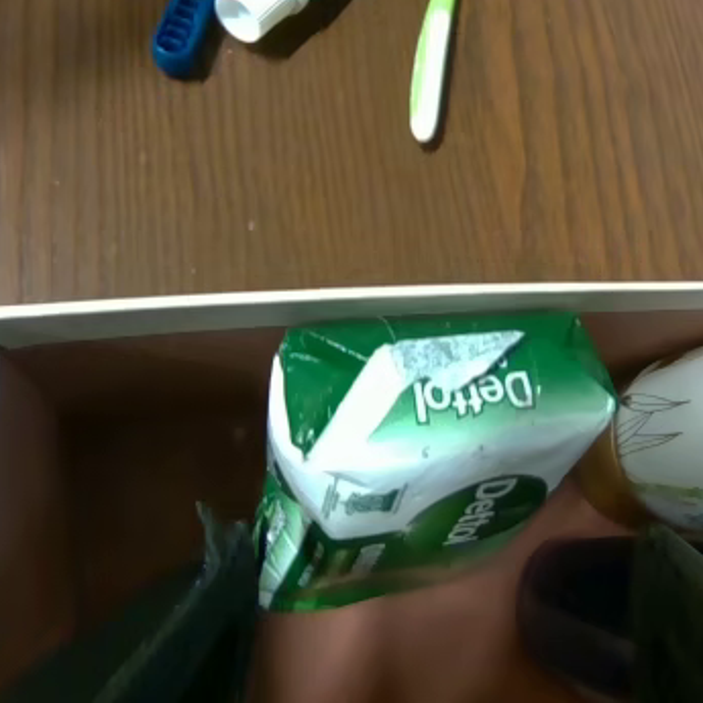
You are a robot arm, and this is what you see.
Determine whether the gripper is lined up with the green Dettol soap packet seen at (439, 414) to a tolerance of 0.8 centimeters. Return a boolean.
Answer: False
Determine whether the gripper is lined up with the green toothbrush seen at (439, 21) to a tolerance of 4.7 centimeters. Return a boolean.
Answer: False
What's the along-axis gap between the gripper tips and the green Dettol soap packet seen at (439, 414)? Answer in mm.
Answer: 14 millimeters.
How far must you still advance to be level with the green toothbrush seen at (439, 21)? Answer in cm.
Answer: 17.6 centimeters.
